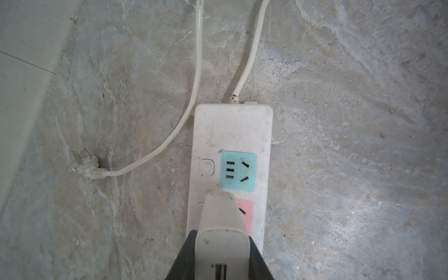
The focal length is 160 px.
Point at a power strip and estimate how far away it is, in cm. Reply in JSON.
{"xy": [232, 132], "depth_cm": 15.3}
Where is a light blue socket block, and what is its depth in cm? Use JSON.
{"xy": [237, 183], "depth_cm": 15.1}
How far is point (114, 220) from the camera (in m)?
0.215
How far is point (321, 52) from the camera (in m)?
0.161
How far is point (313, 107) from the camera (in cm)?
16.2
